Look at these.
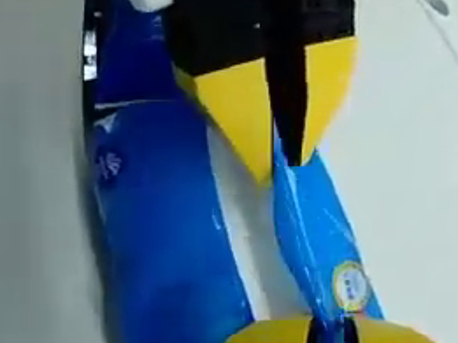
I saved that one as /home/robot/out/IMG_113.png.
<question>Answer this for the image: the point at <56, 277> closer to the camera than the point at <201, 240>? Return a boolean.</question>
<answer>false</answer>
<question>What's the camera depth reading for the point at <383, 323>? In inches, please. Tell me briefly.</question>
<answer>3.8 inches from the camera.</answer>
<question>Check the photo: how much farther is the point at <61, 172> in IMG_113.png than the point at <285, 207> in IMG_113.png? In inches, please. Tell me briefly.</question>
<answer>by 1.7 inches</answer>
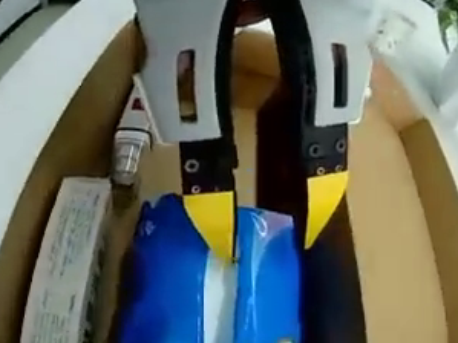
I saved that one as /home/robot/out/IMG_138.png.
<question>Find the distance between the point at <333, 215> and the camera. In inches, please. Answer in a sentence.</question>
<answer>It's roughly 6.3 inches from the lens.</answer>
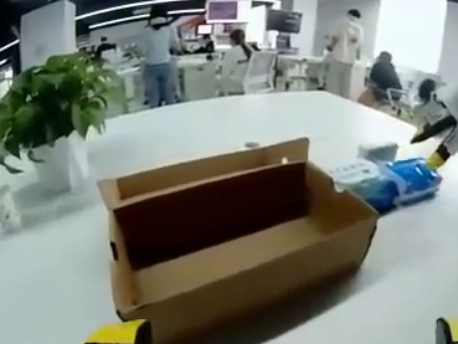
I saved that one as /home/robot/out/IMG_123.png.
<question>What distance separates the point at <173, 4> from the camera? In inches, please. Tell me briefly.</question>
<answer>Maybe 222.7 inches.</answer>
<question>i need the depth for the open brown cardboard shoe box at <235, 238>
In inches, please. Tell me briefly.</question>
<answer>Estimated at 14.7 inches.</answer>
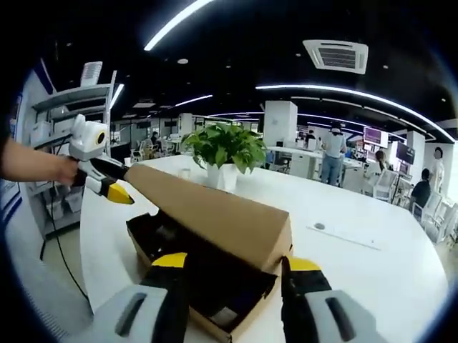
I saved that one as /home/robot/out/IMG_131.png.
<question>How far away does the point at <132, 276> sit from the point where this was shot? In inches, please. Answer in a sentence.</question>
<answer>It's roughly 8.4 inches from the lens.</answer>
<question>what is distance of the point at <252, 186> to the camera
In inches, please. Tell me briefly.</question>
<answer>Estimated at 30.4 inches.</answer>
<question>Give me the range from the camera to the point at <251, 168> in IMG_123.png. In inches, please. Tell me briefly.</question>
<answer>Estimated at 20.8 inches.</answer>
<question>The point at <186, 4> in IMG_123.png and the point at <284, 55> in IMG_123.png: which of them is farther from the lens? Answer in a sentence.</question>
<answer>That's the point at <186, 4> in IMG_123.png.</answer>
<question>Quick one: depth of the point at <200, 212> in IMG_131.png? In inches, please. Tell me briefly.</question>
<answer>Close to 4.9 inches.</answer>
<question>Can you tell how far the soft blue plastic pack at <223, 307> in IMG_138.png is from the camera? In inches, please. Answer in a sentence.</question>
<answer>I'd say 5.4 inches.</answer>
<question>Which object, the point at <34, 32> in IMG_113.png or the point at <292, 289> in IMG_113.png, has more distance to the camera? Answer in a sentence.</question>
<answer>The point at <34, 32> in IMG_113.png is further away.</answer>
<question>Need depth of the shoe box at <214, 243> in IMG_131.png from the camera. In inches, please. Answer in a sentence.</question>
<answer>That's 3.9 inches.</answer>
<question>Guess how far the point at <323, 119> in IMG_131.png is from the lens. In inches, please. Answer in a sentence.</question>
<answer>The depth is 201.2 inches.</answer>
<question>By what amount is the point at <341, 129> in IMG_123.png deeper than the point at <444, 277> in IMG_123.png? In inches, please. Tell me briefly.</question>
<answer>Something like 20.3 inches.</answer>
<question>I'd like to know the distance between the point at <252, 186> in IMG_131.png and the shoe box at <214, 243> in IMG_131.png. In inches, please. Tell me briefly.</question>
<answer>Estimated: 26.9 inches.</answer>
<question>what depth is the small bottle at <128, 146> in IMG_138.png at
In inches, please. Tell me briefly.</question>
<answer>Looks like 9.0 inches.</answer>
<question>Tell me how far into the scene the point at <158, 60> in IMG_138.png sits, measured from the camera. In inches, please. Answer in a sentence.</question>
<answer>The depth is 4.2 inches.</answer>
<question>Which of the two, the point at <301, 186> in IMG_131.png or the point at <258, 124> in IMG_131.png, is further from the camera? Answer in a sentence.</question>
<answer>I think the point at <258, 124> in IMG_131.png.</answer>
